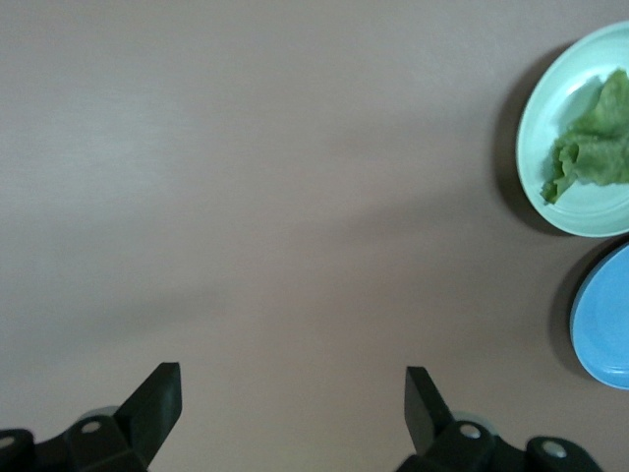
Query: Is the lettuce past the 60 cm mark from the gripper's fingertips when measured in a straight line?
Result: No.
Query: For moving the plate near (x=600, y=317) to the lettuce, state the direction in the image: up or down.
Result: Up.
Query: From the camera's viewpoint, is the plate near (x=600, y=317) to the left of the gripper?
Result: No.
Query: If the gripper moves 40 cm forward, will its fingertips overshoot the plate near (x=600, y=317)?
Result: Yes.
